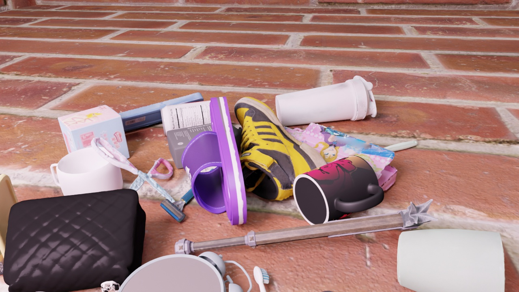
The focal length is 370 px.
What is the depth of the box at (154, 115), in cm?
86.3
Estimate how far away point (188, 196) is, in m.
0.608
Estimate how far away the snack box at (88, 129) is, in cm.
71.4
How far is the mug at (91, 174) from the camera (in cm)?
61.8
